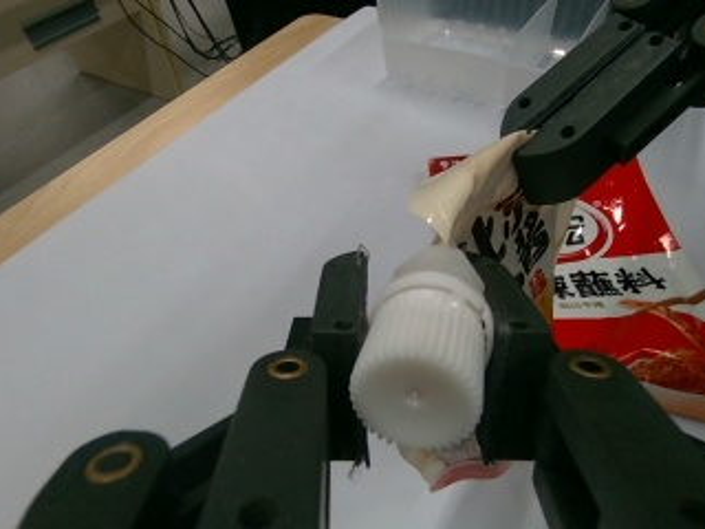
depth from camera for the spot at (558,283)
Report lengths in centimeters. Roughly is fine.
30

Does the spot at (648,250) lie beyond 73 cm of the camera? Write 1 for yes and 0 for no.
0

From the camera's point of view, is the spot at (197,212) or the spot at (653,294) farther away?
spot at (197,212)

